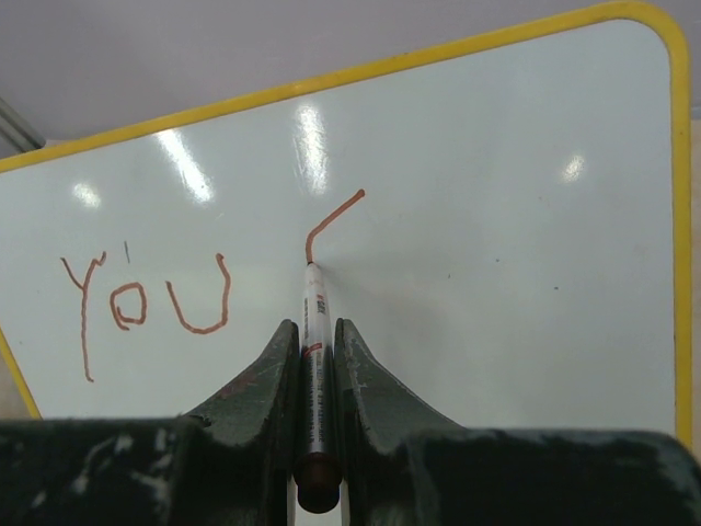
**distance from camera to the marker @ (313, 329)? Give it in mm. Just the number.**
138

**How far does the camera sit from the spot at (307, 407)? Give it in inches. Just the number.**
4.0

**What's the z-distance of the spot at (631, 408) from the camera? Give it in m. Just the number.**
0.211

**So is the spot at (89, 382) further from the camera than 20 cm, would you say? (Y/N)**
Y

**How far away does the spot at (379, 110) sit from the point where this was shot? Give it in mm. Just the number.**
188

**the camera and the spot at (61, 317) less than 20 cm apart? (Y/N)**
N

